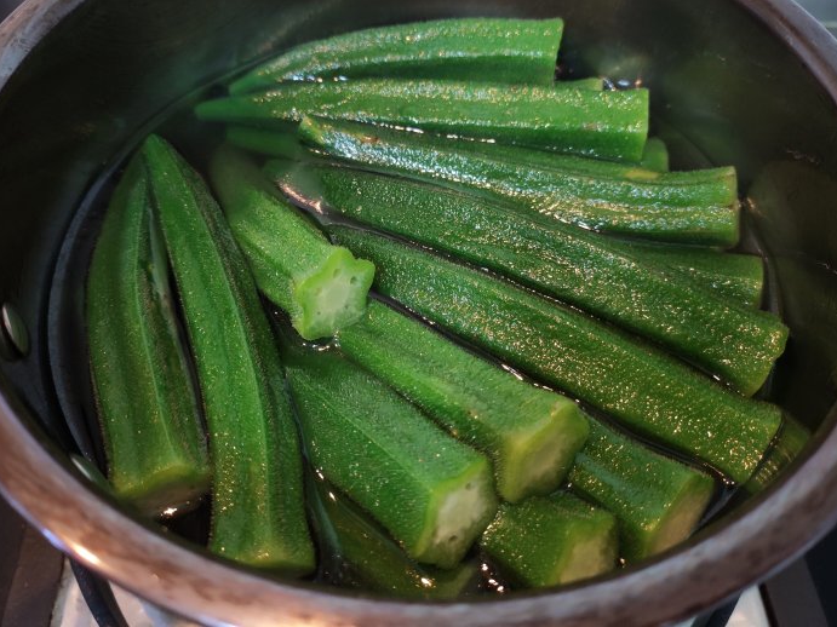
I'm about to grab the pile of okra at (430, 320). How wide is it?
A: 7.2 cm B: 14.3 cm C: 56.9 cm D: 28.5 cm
B: 14.3 cm
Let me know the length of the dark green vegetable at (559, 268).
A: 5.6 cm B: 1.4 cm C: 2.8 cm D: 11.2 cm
D: 11.2 cm
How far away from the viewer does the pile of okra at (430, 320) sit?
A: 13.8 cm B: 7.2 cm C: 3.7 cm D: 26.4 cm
D: 26.4 cm
